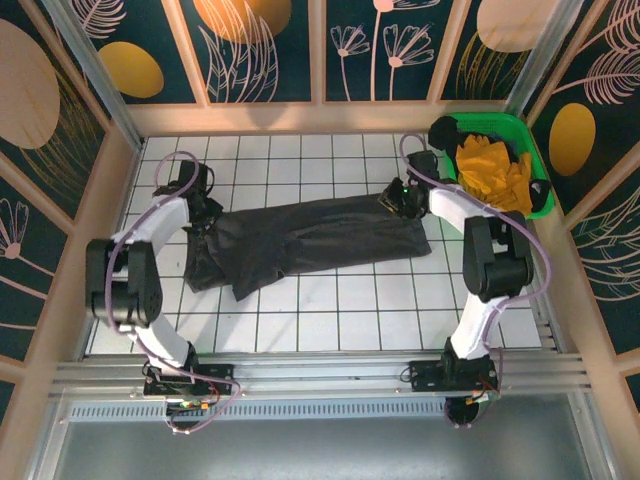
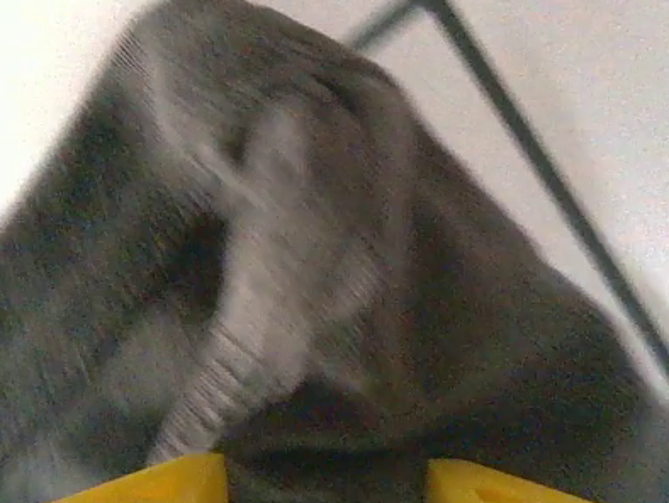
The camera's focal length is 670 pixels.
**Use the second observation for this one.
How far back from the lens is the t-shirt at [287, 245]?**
9.1 cm

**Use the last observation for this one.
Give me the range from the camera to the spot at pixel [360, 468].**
9.3 cm

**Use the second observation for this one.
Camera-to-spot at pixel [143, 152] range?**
10.4 cm

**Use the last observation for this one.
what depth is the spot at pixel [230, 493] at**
9.0 cm

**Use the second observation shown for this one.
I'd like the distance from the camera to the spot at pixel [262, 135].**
9.4 cm

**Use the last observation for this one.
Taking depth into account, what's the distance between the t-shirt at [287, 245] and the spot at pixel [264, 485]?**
3.2 cm

